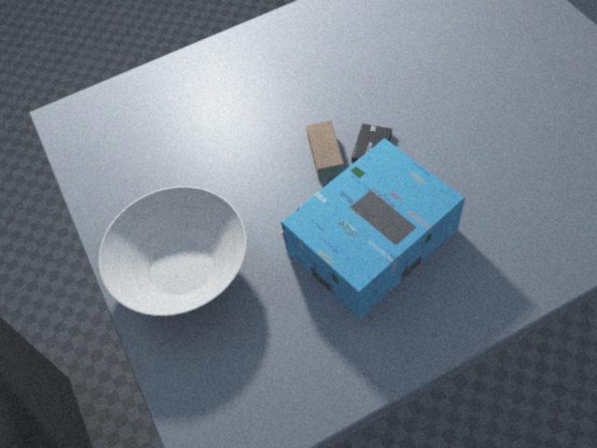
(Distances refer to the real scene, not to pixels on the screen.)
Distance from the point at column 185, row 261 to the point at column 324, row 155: 19.6 cm
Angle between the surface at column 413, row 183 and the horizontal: 0°
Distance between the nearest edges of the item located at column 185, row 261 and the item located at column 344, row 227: 3.7 cm
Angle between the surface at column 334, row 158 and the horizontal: 0°
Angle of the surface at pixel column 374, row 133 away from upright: 90°
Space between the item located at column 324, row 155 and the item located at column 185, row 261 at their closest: 11.1 cm
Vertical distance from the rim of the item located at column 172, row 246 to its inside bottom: 4.3 cm
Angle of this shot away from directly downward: 33°
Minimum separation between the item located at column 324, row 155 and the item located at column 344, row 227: 2.7 cm
